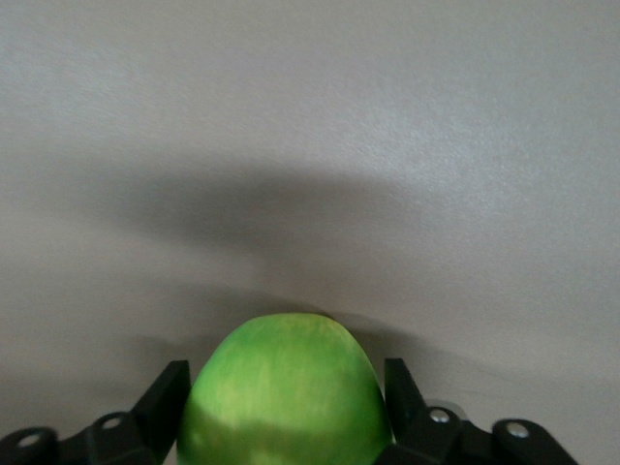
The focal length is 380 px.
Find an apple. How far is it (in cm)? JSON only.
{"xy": [287, 392], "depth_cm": 11.4}
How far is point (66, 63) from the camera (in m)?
0.159
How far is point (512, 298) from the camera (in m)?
0.156
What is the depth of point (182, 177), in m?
0.161
